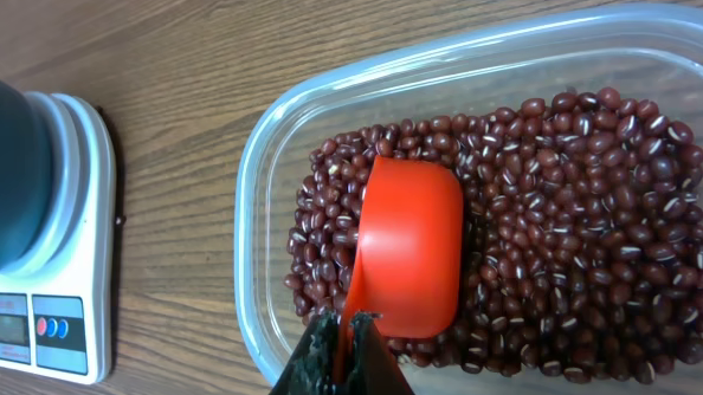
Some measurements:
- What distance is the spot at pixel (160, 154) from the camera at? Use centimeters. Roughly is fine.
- 28 centimeters.
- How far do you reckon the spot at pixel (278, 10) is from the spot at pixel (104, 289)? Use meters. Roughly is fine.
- 0.23 meters.
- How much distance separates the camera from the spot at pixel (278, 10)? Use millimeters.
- 246 millimeters.
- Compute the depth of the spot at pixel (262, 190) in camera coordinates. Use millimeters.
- 146 millimeters.
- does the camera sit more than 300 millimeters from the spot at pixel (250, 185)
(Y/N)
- N.
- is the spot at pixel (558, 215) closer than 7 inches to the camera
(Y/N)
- Y.
